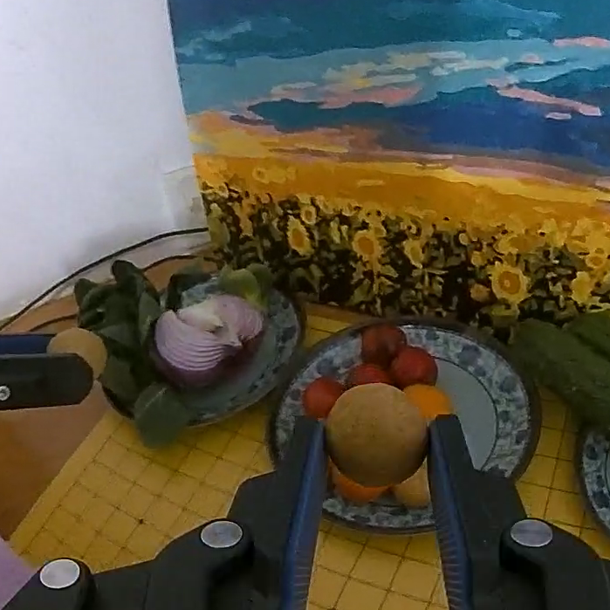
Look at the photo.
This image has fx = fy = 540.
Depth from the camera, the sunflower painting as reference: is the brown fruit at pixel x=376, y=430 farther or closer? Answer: closer
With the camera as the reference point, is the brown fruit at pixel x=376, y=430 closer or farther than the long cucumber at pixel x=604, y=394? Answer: closer
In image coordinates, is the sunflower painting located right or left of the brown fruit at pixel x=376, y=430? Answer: right
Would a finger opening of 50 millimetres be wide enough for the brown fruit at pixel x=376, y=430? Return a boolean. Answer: true
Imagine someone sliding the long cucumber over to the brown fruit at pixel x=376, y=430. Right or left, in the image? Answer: left
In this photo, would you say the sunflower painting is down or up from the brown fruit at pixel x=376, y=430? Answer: up
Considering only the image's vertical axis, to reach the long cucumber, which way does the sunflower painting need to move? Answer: down
